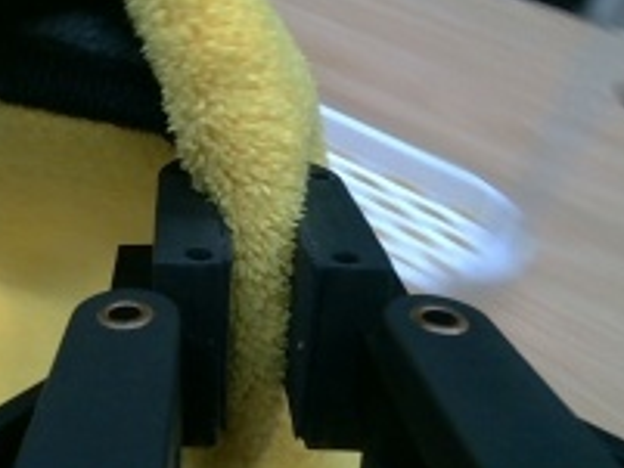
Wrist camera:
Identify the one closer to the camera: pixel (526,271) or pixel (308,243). Pixel (308,243)
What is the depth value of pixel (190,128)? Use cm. 9.0 centimetres
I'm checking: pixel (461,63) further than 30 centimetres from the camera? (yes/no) Yes
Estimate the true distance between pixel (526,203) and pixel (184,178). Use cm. 26.9 centimetres
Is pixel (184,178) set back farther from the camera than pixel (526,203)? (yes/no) No
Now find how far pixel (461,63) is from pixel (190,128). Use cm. 36.3 centimetres
